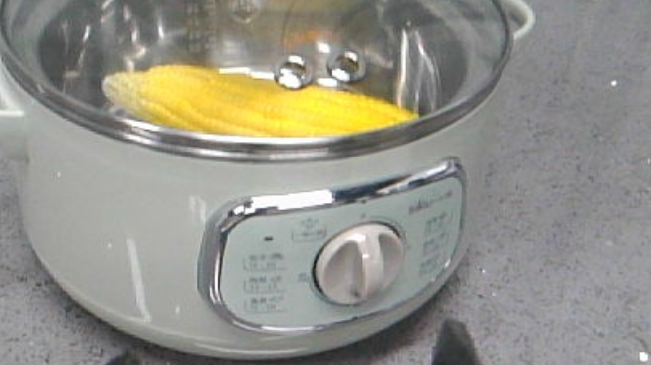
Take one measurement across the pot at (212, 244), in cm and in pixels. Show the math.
Physical size ≈ 23.9 cm
Opposite edges: (0, 0), (467, 239)
Apparent size = √((467 − 0)² + (239 − 0)²) = 525 px
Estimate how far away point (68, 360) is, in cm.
37.9
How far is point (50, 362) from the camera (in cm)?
37.8
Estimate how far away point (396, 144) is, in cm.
30.9
